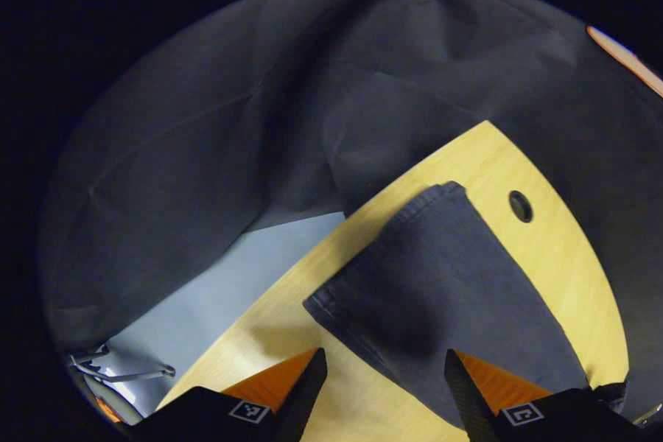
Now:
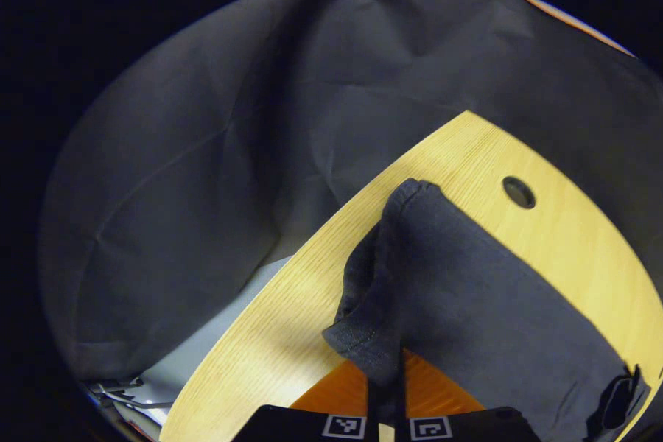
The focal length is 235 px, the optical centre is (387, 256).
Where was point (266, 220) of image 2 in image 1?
[260, 189]
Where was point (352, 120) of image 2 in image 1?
[372, 106]
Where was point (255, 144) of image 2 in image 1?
[273, 112]
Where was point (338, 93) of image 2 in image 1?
[366, 78]
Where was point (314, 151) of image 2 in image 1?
[324, 128]
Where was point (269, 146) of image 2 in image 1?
[285, 117]
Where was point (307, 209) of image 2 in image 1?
[301, 183]
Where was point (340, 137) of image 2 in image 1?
[355, 119]
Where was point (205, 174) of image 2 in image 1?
[218, 135]
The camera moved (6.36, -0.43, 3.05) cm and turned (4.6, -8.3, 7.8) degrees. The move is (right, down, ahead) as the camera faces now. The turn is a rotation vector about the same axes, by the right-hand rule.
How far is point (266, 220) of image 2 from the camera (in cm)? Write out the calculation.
In image 1: (260, 189)
Lens distortion: too large to triangulate
Estimated depth ≈ 71.2 cm
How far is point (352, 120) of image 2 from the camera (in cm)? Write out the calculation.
In image 1: (372, 106)
Lens distortion: too large to triangulate
Estimated depth ≈ 48.4 cm
